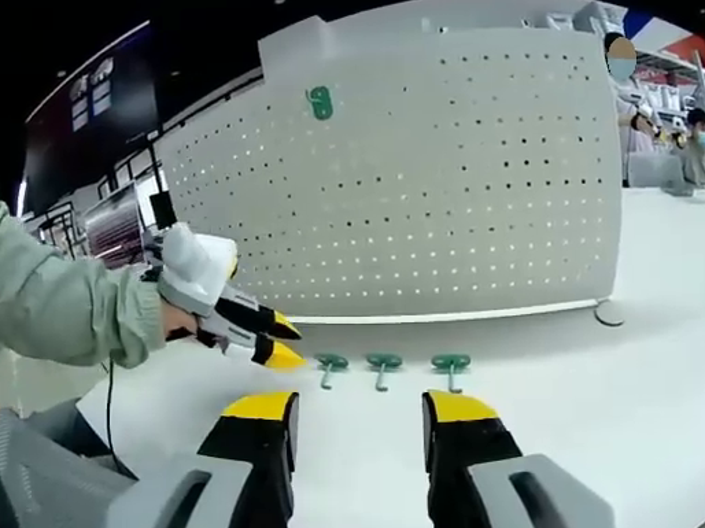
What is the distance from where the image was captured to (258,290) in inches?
18.70

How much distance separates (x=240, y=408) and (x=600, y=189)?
40.3cm

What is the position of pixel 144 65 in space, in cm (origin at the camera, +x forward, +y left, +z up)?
(43.2, 49.9, 46.9)

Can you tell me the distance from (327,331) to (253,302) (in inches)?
5.36

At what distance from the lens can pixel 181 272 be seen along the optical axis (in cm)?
22.8

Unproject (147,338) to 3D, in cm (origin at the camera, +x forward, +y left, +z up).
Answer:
(22.6, 20.0, -7.3)

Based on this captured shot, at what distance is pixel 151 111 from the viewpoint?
1.580ft

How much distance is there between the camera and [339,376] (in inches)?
13.02

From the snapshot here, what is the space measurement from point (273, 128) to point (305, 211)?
0.125m

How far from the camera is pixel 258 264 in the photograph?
452 mm

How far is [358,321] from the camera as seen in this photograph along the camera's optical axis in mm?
433

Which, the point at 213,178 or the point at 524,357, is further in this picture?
the point at 213,178

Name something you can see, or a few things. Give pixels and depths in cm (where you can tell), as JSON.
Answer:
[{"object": "green hooks", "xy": [380, 362], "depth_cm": 32.8}, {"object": "dark wall sign", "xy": [89, 107]}, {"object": "pegboard", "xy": [449, 181], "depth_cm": 31.4}]

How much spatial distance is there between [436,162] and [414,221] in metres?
0.077

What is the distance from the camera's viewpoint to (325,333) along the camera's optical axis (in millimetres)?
423

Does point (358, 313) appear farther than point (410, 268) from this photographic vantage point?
Yes

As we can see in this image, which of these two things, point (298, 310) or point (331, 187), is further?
point (298, 310)

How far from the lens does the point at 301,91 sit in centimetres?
31.8
